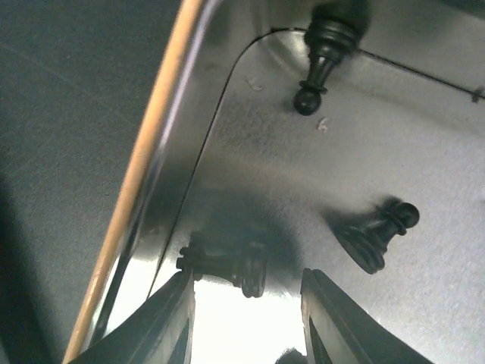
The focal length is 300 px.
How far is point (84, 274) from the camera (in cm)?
11.6
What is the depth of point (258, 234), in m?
0.103
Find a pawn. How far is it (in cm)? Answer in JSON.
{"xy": [364, 240], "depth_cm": 9.5}
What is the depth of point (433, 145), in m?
0.093
